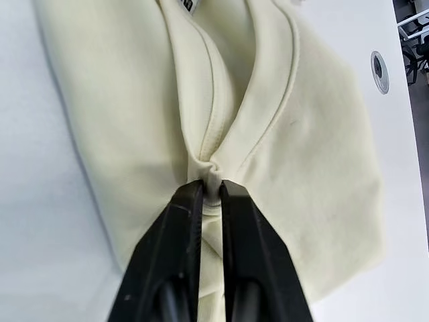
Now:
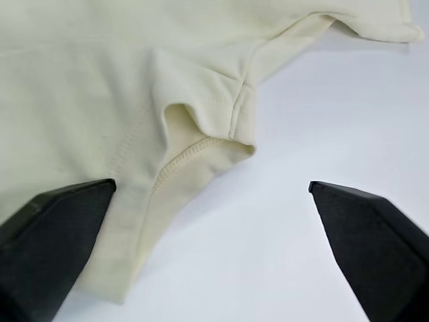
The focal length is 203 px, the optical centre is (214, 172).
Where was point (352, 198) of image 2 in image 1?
on the gripper
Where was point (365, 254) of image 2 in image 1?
on the gripper
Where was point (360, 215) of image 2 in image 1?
on the gripper
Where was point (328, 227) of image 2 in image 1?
on the gripper
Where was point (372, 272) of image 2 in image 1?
on the gripper
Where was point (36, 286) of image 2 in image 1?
on the gripper
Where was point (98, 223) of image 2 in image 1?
on the gripper
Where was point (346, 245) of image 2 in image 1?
on the gripper
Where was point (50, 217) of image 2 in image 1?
on the gripper
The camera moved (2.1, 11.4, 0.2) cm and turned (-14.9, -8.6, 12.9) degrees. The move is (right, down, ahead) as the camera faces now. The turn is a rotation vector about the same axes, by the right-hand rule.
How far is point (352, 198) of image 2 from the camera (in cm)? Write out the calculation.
Same point in image 1: it moves with the camera, so can't triangulate
Depth ≈ 7.0 cm
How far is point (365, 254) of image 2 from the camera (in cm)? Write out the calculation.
Same point in image 1: it moves with the camera, so can't triangulate
Depth ≈ 6.3 cm
